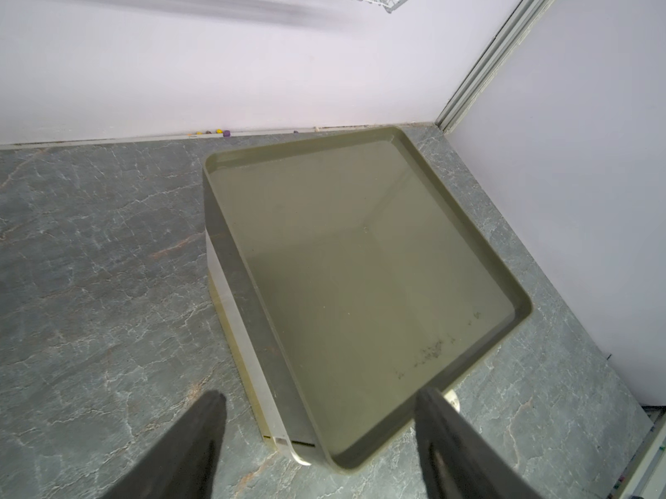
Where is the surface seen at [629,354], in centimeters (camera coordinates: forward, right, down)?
(58.3, 56.7, 19.0)

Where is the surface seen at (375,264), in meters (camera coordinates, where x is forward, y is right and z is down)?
(0.184, 0.027, 0.009)

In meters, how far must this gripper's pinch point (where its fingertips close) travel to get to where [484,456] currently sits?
0.050

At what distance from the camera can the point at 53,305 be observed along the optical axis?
0.284m

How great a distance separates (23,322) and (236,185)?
297 millimetres

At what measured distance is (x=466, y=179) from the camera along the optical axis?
27.22 inches

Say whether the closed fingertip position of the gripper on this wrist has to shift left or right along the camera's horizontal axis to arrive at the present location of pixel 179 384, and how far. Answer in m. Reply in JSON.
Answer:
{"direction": "left", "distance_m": 0.163}

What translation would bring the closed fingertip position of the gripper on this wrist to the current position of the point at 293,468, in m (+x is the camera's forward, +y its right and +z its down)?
(0.209, -0.037, 0.174)

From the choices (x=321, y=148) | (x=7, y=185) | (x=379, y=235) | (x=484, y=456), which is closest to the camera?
(x=484, y=456)

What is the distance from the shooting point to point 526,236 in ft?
2.263

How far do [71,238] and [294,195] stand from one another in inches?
12.72

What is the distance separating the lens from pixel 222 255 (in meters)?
0.172

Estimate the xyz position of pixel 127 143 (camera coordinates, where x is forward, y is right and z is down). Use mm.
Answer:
(404, -316, -152)

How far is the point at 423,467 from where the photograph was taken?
3.43 inches

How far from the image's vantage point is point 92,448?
250 mm

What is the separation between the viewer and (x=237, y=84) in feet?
1.486

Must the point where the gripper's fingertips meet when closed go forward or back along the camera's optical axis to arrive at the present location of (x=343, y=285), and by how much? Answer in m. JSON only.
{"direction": "forward", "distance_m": 0.073}

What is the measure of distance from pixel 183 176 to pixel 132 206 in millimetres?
85

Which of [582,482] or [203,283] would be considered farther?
[582,482]

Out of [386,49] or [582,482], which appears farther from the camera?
[386,49]

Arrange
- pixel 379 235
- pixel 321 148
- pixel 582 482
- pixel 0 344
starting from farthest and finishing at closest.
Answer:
pixel 582 482, pixel 0 344, pixel 321 148, pixel 379 235

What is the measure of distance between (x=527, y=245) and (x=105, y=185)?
2.745 ft

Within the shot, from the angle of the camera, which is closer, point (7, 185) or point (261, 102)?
point (7, 185)

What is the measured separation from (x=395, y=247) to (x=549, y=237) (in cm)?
63.3

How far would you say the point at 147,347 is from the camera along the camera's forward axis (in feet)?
0.988

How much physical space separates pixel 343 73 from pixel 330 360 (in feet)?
1.779

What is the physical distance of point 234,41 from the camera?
1.304ft
